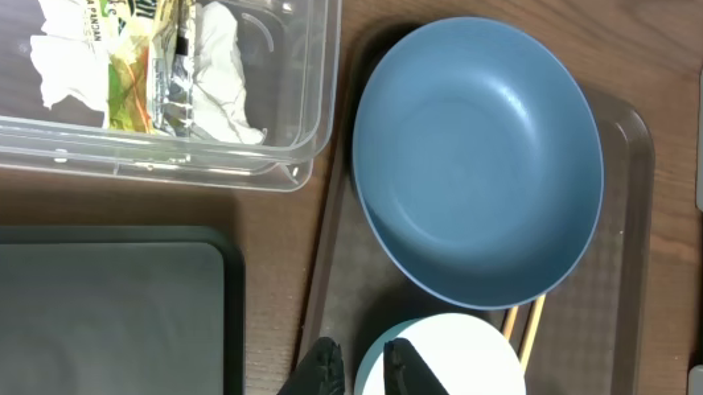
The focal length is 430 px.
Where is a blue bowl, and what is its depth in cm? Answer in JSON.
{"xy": [477, 148], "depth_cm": 34.5}
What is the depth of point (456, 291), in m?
0.290
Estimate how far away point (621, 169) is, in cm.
40.0
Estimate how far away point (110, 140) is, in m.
0.172
